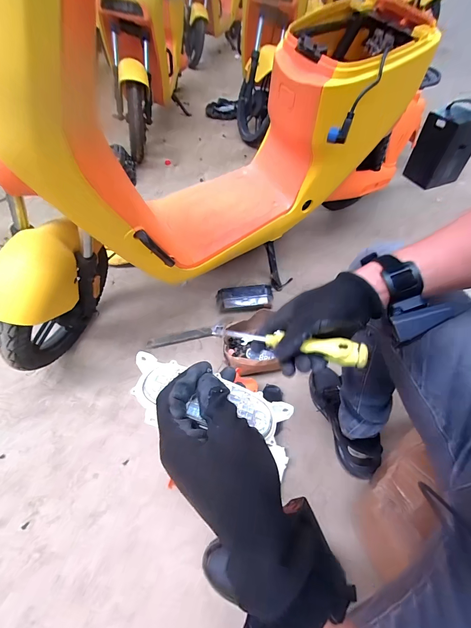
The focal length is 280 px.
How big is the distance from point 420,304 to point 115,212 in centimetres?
48.0

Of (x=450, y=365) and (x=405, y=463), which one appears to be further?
(x=405, y=463)

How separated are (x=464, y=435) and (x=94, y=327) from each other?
944mm

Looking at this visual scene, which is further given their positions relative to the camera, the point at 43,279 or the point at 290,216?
the point at 290,216

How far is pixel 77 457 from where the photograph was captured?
0.689m

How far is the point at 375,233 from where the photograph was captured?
3.901 ft

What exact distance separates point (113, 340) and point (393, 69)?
3.298 ft

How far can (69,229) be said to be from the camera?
0.598m

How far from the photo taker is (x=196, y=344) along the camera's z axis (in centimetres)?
86.8

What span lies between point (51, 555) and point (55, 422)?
0.286 m

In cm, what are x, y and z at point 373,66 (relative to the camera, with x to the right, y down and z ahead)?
(28.4, -51.0, 56.7)

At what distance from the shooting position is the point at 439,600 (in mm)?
268

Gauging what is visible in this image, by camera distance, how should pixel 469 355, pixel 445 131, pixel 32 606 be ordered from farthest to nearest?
pixel 445 131
pixel 32 606
pixel 469 355

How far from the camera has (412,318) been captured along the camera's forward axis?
30.3 centimetres

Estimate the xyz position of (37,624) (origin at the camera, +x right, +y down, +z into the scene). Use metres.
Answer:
(-0.373, 0.585, 0.519)

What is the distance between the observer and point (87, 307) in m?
0.731

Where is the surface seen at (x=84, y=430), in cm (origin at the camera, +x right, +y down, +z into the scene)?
(-39.8, 30.8, 72.5)

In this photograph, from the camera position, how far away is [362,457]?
57.9 cm

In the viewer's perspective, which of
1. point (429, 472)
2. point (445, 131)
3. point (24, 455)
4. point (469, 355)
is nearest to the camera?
point (469, 355)

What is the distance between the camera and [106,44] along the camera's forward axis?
4.271 feet

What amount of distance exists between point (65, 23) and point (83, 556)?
86.6cm

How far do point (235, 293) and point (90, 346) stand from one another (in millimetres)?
497

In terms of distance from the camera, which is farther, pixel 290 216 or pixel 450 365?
pixel 290 216
